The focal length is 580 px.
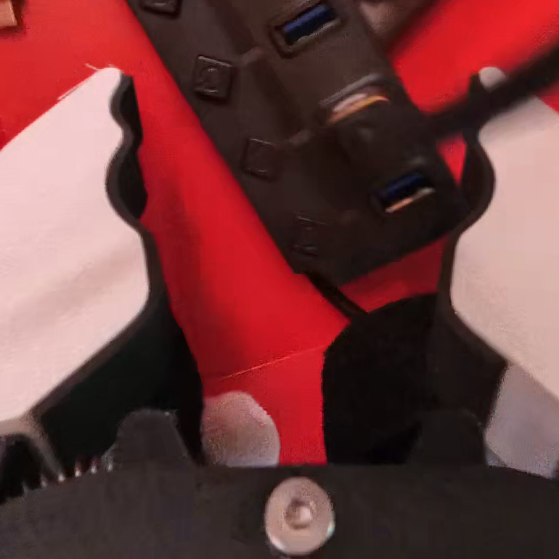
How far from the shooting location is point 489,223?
3.28 inches

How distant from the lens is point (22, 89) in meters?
0.146

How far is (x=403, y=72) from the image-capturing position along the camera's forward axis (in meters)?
0.163

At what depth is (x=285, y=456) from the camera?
18.9 cm

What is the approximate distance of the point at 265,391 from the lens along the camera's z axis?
186 millimetres

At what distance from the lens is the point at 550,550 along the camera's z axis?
0.179 ft

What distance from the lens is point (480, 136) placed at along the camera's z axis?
96mm
